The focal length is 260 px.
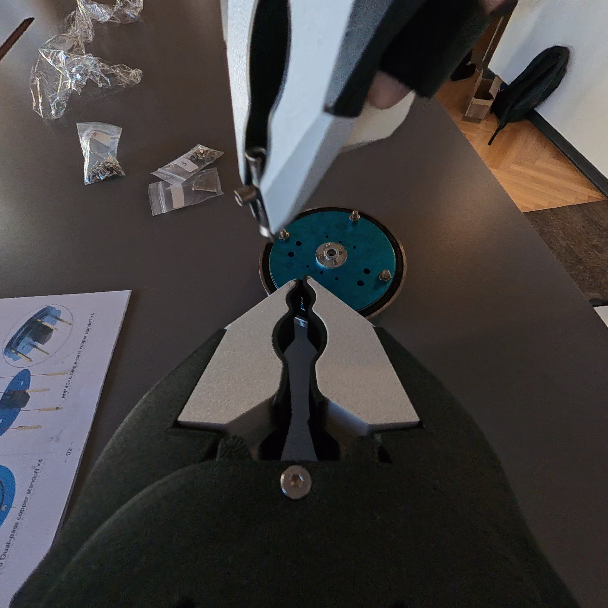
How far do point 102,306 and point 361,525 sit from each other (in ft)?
0.710

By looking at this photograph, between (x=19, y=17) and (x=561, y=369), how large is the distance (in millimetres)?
939

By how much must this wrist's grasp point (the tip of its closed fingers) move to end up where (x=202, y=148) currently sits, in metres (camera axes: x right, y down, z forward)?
(-0.105, -0.147, 0.111)

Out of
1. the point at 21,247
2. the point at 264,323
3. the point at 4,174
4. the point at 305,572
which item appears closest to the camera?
the point at 305,572

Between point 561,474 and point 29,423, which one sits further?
point 29,423

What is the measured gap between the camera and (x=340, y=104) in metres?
0.072

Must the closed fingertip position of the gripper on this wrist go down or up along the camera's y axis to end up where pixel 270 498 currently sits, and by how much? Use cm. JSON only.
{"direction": "down", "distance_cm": 5.1}

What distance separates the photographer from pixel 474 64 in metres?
2.443

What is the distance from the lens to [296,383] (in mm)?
155

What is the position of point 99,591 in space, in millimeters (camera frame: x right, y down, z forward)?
(-31, 43, 38)

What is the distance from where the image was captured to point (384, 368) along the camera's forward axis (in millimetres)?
79

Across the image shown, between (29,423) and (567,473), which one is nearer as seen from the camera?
(567,473)

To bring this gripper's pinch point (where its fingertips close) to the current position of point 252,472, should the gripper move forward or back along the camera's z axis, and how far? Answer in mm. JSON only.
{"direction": "back", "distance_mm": 101}

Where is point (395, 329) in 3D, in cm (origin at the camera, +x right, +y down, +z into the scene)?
(6.0, 1.7, 16.8)

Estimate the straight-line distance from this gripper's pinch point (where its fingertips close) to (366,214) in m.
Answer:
0.072

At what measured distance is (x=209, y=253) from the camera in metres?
0.204

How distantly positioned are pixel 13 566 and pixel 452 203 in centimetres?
35.1

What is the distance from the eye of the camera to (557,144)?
1.988m

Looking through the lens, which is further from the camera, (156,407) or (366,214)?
(366,214)

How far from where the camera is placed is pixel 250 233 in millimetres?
212

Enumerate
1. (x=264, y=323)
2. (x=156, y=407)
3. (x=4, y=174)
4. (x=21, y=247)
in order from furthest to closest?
(x=4, y=174)
(x=21, y=247)
(x=264, y=323)
(x=156, y=407)

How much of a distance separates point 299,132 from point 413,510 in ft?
0.336

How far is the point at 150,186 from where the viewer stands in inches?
9.36

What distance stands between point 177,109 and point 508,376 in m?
0.413

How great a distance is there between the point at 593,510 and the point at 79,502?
0.672 feet

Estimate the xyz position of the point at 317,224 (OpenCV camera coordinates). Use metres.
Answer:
(0.009, -0.055, 0.178)

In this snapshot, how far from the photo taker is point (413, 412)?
0.219 ft
